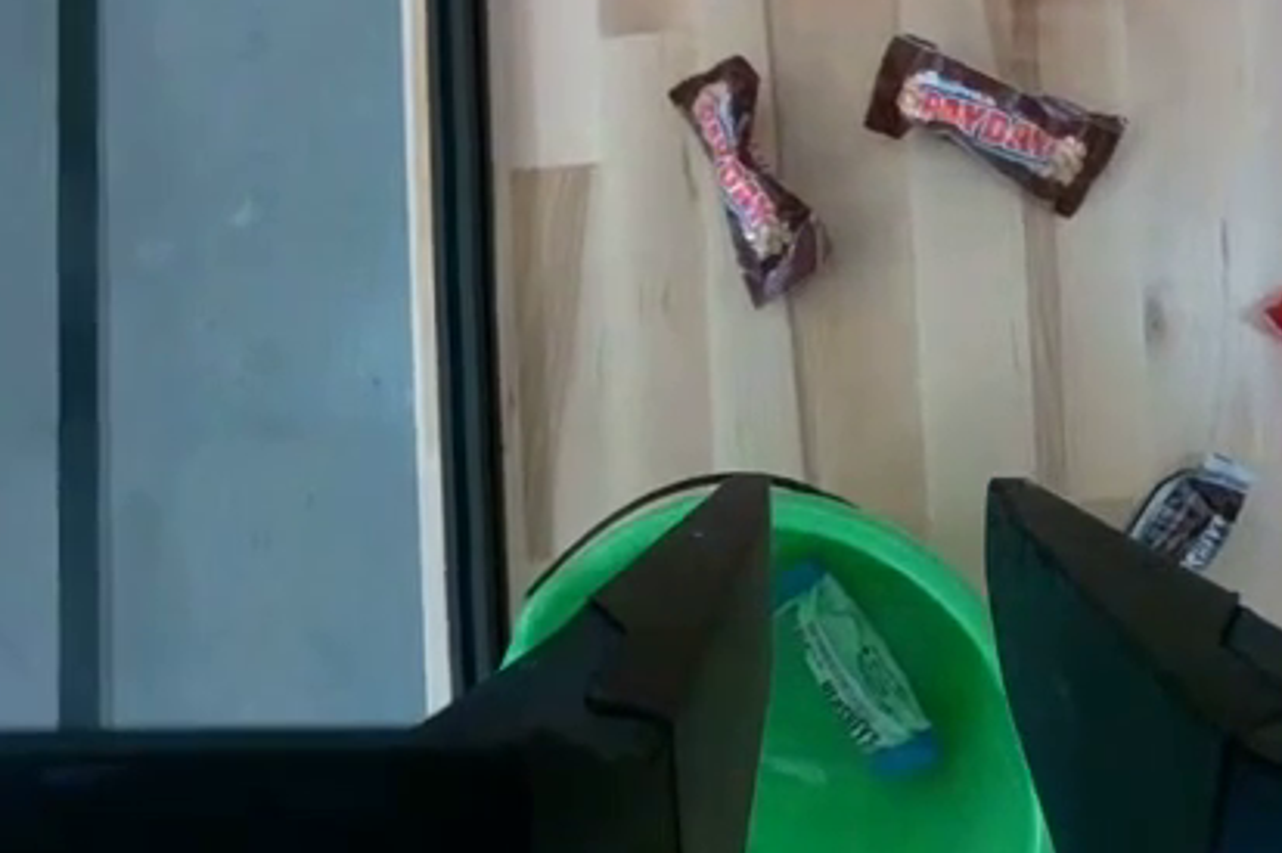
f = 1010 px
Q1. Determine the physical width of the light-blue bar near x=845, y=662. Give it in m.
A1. The light-blue bar near x=845, y=662: about 0.032 m.

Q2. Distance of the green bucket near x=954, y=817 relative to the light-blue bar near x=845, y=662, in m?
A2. They're about 0.067 m apart.

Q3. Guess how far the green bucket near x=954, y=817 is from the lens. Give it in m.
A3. Approximately 0.352 m.

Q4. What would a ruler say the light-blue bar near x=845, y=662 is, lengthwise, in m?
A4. Best guess, 0.089 m.

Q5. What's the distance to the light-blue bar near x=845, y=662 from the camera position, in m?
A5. It's 0.388 m away.

